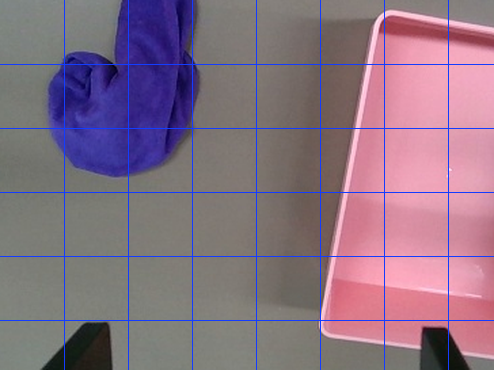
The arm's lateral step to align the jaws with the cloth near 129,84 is 16.1 centimeters to the left.
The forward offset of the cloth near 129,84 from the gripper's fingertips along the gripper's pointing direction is 37.1 centimeters.
